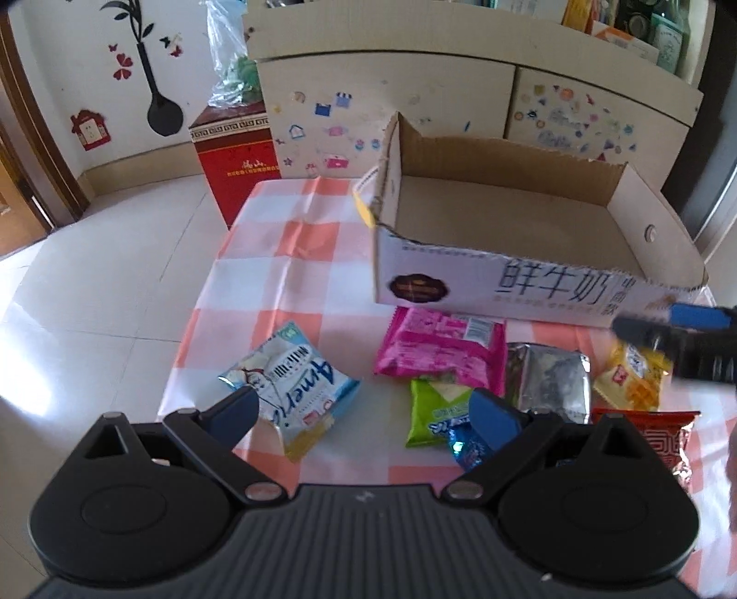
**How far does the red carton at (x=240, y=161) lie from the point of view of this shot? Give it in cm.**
56.5 cm

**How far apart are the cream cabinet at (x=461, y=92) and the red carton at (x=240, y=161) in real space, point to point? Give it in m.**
0.432 m

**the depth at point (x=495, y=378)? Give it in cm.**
19.2 cm

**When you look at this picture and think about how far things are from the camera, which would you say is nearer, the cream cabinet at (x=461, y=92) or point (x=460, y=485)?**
Point (x=460, y=485)

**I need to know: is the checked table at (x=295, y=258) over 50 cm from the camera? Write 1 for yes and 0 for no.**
0

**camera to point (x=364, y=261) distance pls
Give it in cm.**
29.8 cm

